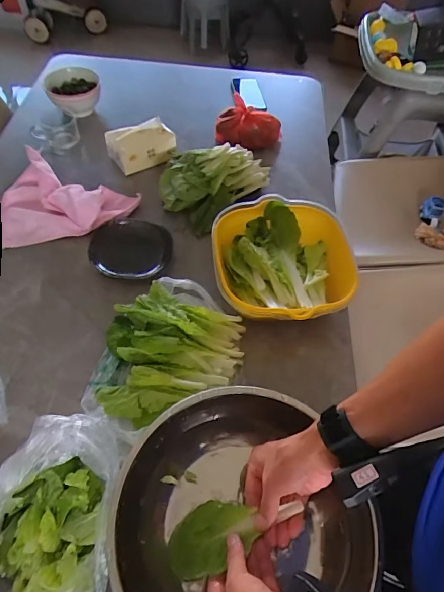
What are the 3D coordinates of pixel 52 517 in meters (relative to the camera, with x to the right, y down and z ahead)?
(-0.203, 0.267, 0.470)

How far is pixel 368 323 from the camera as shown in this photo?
104.9 centimetres

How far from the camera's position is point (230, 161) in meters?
0.786

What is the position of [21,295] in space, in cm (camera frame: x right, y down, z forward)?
(-35.2, -0.1, 68.5)

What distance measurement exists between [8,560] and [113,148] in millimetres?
739

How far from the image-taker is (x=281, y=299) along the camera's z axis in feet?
2.119

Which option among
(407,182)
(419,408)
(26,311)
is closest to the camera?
(419,408)

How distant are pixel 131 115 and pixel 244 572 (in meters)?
1.056

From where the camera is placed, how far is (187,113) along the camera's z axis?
3.444 feet

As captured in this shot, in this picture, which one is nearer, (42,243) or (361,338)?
(42,243)

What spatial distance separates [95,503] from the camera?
1.641 feet

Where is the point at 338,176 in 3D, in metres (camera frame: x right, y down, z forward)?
(0.427, -0.440, 1.432)

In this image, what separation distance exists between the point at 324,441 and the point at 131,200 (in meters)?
0.581

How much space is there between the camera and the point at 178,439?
20.69 inches

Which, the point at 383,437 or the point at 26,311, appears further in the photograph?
the point at 26,311

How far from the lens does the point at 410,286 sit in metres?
1.073

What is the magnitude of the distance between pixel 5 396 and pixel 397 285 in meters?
0.967

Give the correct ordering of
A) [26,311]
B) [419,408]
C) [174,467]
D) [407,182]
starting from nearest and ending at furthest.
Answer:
[419,408], [174,467], [26,311], [407,182]

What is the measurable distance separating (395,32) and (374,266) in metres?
0.935

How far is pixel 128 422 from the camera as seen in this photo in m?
0.550

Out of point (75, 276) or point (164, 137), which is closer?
point (75, 276)

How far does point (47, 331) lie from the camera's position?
2.135 feet

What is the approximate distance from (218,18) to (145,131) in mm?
2105
